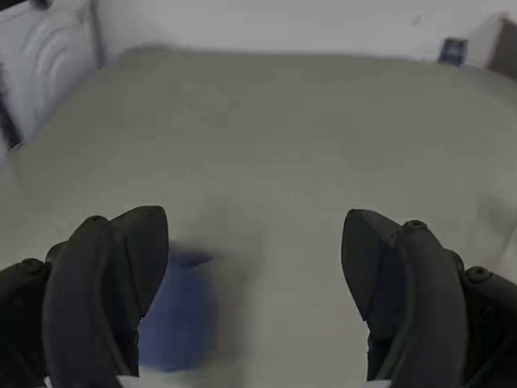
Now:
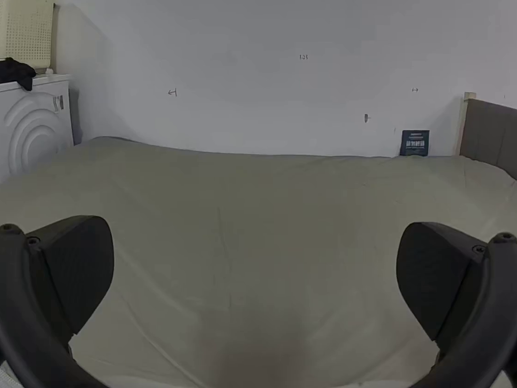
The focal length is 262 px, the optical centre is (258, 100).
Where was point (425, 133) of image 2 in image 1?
[464, 42]
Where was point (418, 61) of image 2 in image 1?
out of view
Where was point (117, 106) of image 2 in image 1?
[148, 9]
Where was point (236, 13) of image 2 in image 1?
out of view
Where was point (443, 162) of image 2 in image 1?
[481, 73]
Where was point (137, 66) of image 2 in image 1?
out of view
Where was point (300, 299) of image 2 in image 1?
[431, 199]
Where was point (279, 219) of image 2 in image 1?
[377, 120]
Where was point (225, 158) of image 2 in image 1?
[284, 56]
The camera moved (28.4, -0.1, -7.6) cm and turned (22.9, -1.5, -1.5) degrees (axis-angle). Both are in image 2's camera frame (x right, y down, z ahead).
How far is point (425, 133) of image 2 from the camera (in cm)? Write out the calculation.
Same point in image 1: (464, 42)
Lens distortion: too large to triangulate
Depth by eye ≈ 124.4 cm
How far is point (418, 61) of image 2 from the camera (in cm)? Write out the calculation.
Same point in image 1: out of view, so can't triangulate
Depth by eye ≈ 120.0 cm
